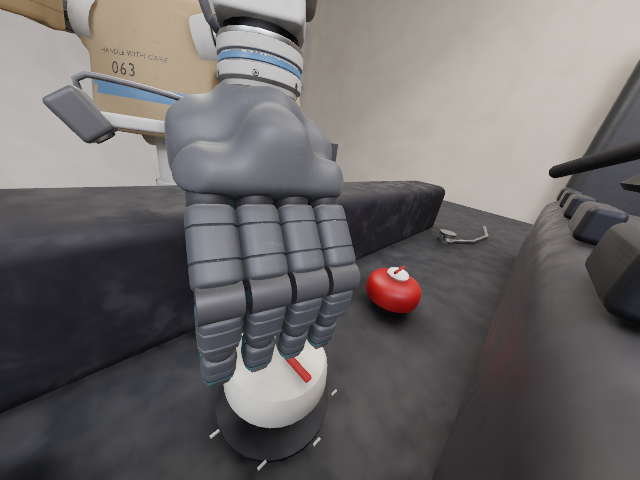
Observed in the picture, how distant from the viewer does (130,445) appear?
0.680 feet

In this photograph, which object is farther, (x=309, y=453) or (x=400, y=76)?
(x=400, y=76)

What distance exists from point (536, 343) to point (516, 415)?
5.3cm

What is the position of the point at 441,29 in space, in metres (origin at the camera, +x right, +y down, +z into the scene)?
(1.174, -2.034, 2.205)

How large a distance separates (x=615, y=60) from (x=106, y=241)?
2889 mm

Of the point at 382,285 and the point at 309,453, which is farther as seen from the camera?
the point at 382,285

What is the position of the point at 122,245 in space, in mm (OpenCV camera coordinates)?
(-193, 5, 223)

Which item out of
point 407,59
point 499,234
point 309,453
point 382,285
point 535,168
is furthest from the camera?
point 407,59

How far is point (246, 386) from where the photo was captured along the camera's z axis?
0.201m

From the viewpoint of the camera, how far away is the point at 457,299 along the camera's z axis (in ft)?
1.683

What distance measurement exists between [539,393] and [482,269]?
2.324ft

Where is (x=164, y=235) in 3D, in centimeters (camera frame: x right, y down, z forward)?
(-16.9, -0.5, 24.8)

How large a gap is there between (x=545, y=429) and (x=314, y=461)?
0.216m

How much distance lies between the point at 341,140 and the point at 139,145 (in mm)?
2408

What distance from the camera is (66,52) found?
1892 millimetres

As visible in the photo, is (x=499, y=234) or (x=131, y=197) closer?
(x=131, y=197)

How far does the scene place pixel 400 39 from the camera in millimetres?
2470

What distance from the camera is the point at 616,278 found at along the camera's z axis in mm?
114

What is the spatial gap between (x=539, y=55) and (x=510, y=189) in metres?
1.036

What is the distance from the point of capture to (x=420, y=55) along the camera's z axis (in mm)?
2369

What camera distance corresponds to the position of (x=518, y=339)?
0.510ft

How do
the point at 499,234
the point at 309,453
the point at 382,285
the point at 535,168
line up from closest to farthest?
the point at 309,453
the point at 382,285
the point at 499,234
the point at 535,168

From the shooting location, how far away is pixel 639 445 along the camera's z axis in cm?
6.5
